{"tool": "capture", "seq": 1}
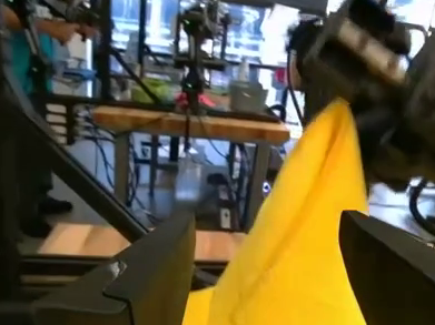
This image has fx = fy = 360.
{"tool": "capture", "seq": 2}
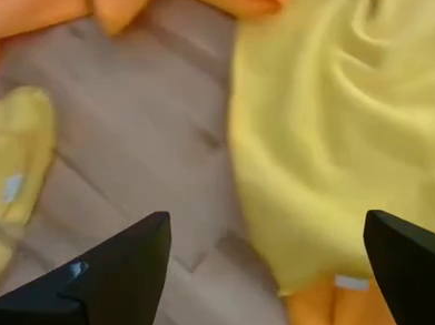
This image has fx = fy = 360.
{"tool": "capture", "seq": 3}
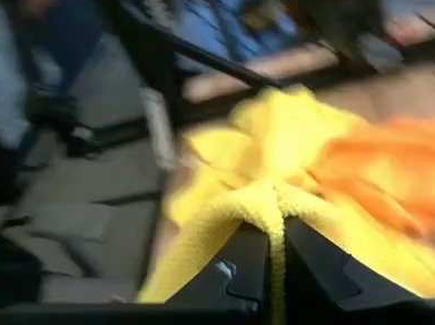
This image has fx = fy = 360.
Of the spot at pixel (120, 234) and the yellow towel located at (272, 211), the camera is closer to the yellow towel located at (272, 211).
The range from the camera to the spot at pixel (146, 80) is 67.9 centimetres.
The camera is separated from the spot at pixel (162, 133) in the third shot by 69.2 centimetres.
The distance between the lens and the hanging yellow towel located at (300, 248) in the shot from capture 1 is 18.9 centimetres.
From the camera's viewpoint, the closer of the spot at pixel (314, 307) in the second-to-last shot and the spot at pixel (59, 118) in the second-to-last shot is the spot at pixel (314, 307) in the second-to-last shot.
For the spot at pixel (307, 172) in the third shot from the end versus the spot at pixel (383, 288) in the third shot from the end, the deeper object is the spot at pixel (307, 172) in the third shot from the end.
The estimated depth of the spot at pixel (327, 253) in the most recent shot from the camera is 7.4 centimetres.
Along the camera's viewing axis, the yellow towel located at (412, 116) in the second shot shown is 26.0 centimetres out.
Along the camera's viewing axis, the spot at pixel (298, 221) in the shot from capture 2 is 25.6 centimetres out.
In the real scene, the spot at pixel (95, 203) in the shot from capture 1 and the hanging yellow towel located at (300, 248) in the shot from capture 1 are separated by 26.8 centimetres, point to point.
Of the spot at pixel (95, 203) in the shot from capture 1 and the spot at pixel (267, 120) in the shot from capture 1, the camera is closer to the spot at pixel (95, 203) in the shot from capture 1.
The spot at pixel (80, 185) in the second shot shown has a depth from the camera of 28.2 centimetres.
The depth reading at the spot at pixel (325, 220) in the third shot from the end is 19.1 centimetres.
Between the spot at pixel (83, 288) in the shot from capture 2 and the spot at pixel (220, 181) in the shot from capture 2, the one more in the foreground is the spot at pixel (83, 288) in the shot from capture 2.
